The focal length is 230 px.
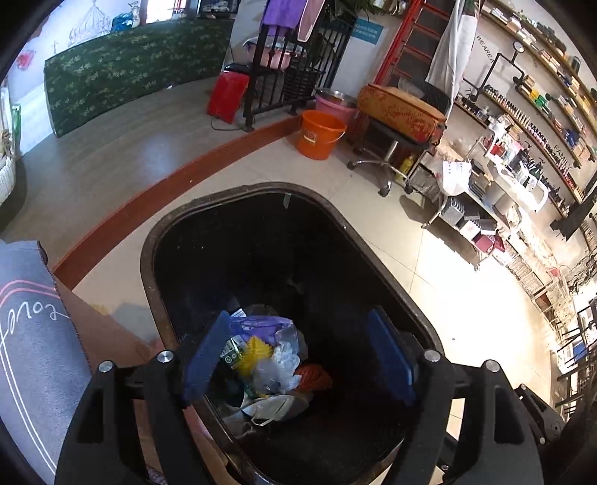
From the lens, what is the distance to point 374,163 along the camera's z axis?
1638 millimetres

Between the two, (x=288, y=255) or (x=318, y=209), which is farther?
(x=288, y=255)

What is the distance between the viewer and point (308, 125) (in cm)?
126.8

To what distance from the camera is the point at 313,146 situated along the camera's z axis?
136.3cm

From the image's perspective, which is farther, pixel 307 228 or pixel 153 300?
pixel 307 228

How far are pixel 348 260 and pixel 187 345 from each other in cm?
20.4

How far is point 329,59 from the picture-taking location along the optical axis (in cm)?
145.0

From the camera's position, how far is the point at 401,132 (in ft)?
3.536

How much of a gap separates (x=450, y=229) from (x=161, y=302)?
176.1 cm

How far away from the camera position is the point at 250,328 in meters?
0.394

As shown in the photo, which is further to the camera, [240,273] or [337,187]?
[337,187]

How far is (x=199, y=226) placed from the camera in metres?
0.232

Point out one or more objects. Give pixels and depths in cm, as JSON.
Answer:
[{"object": "bin", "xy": [157, 239], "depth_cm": 18.2}]

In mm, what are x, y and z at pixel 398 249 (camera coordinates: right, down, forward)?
(526, -7, 1147)

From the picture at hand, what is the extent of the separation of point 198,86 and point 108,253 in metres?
1.815

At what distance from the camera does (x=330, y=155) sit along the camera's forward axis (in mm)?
1531

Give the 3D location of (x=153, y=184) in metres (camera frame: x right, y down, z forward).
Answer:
(-0.635, -0.291, 0.820)

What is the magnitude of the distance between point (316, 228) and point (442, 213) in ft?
4.176
